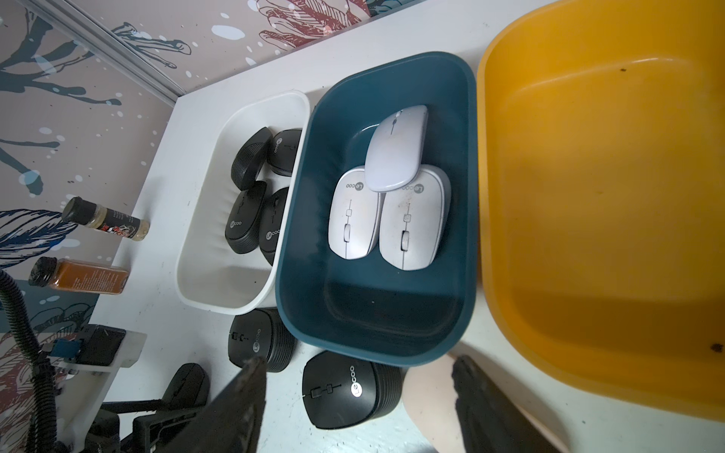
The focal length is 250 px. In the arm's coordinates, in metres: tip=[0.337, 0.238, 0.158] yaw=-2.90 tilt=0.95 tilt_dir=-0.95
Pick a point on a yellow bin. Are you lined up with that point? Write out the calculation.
Yellow bin: pixel (589, 196)
Where the gripper would land, going straight down: (418, 357)
Gap right in the picture ≈ 0.128 m
Gap up in the picture ≈ 0.109 m
Picture right, in the arm's axes = (cos(yaw), sin(yaw)) = (cos(-2.90), sin(-2.90)) = (-0.971, -0.239)
Picture up, in the arm's axes = (-sin(yaw), cos(yaw)) = (0.239, -0.971)
Move = gap right * picture right + gap up * picture up = 0.128 * (-0.971, -0.239) + 0.109 * (0.239, -0.971) = (-0.098, -0.136) m
Target = tip + move = (0.337, 0.238) + (-0.098, -0.136) = (0.239, 0.102) m
Distance to move = sqrt((-0.098)^2 + (-0.136)^2) = 0.168 m
Lined up (within 0.02 m)? 0.168 >= 0.02, so no
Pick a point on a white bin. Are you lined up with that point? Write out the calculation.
White bin: pixel (219, 274)
Where the gripper would land, going straight down: (418, 357)
Gap right in the picture ≈ -0.278 m
Gap up in the picture ≈ 0.082 m
Picture right, in the arm's axes = (cos(yaw), sin(yaw)) = (cos(-2.90), sin(-2.90)) = (-0.971, -0.239)
Picture up, in the arm's axes = (-sin(yaw), cos(yaw)) = (0.239, -0.971)
Move = gap right * picture right + gap up * picture up = -0.278 * (-0.971, -0.239) + 0.082 * (0.239, -0.971) = (0.290, -0.013) m
Target = tip + move = (0.337, 0.238) + (0.290, -0.013) = (0.627, 0.225) m
Distance to move = sqrt(0.290^2 + (-0.013)^2) = 0.290 m
Lined up (within 0.02 m)? 0.290 >= 0.02, so no
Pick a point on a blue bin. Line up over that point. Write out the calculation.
Blue bin: pixel (306, 235)
Where the gripper would land, going straight down: (418, 357)
Gap right in the picture ≈ -0.113 m
Gap up in the picture ≈ 0.099 m
Picture right, in the arm's axes = (cos(yaw), sin(yaw)) = (cos(-2.90), sin(-2.90)) = (-0.971, -0.239)
Picture up, in the arm's axes = (-sin(yaw), cos(yaw)) = (0.239, -0.971)
Move = gap right * picture right + gap up * picture up = -0.113 * (-0.971, -0.239) + 0.099 * (0.239, -0.971) = (0.133, -0.069) m
Target = tip + move = (0.337, 0.238) + (0.133, -0.069) = (0.470, 0.169) m
Distance to move = sqrt(0.133^2 + (-0.069)^2) = 0.150 m
Lined up to begin with (within 0.02 m)? 0.150 >= 0.02, so no
